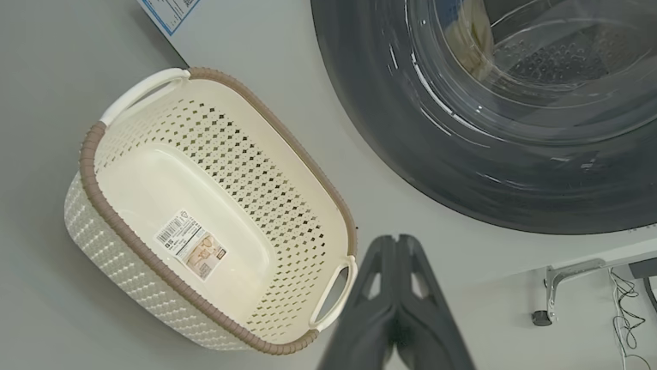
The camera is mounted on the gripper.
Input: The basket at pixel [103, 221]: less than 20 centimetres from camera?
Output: no
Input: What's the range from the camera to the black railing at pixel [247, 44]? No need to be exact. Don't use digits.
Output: not in view
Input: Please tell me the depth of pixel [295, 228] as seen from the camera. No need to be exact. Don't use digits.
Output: fifty-nine centimetres
